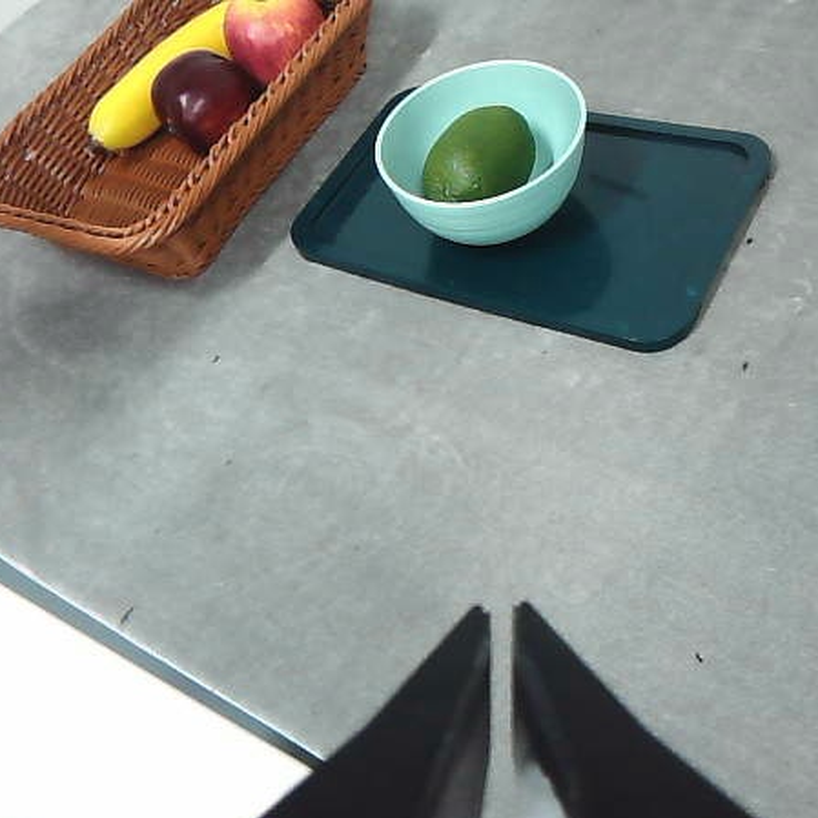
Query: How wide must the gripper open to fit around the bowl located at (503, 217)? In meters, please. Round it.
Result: 0.11m
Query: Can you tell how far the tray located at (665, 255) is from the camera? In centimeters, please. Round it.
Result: Maybe 45cm.
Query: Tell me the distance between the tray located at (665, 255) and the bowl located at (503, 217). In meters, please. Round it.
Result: Looks like 0.09m.
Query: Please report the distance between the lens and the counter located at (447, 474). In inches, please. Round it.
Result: Roughly 16in from the viewpoint.
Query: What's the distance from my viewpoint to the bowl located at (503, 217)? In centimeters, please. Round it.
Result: Roughly 43cm.
